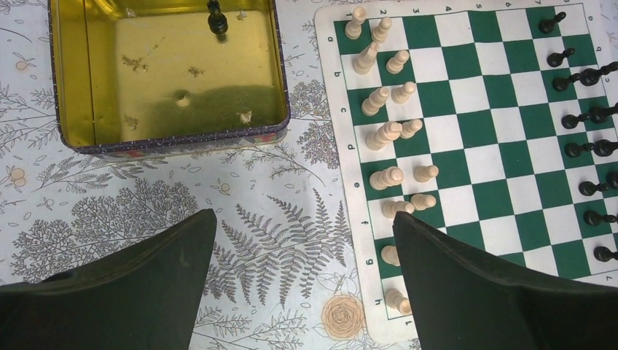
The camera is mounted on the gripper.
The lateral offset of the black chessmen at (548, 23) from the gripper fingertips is 10.4 inches to the right.
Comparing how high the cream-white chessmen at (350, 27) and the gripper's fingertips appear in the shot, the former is higher.
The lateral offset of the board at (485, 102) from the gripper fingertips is 7.3 inches to the right.
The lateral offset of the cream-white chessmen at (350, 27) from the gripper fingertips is 1.6 inches to the right.
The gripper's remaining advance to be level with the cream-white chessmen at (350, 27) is 9.1 inches.
